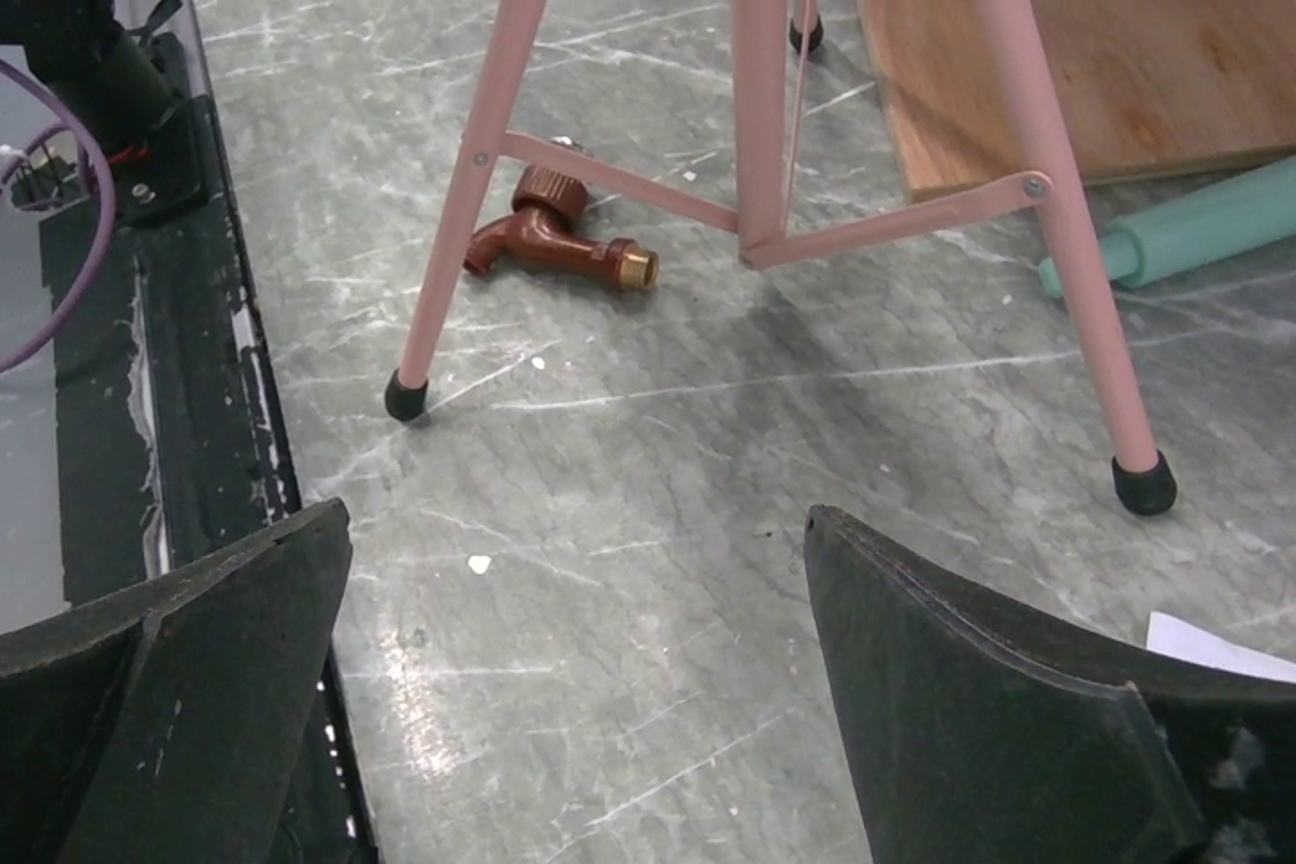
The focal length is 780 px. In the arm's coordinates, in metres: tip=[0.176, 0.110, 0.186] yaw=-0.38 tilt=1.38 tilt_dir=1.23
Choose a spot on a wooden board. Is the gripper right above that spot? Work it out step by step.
Wooden board: at (1205, 81)
Going straight down, the gripper lands at: (668, 699)
Gap right in the picture ≈ 0.285 m
Gap up in the picture ≈ 0.289 m
Picture right, in the arm's axes = (cos(yaw), sin(yaw)) = (cos(-0.38), sin(-0.38)) = (0.929, -0.371)
Picture up, in the arm's axes = (-sin(yaw), cos(yaw)) = (0.371, 0.929)
Move = gap right × picture right + gap up × picture up = 0.285 × (0.929, -0.371) + 0.289 × (0.371, 0.929) = (0.372, 0.163) m
Goal = tip + move = (0.176, 0.110) + (0.372, 0.163) = (0.548, 0.273) m
Length of the move = √(0.372² + 0.163²) = 0.406 m
Lined up (within 0.02 m)? 0.406 ≥ 0.02, so no
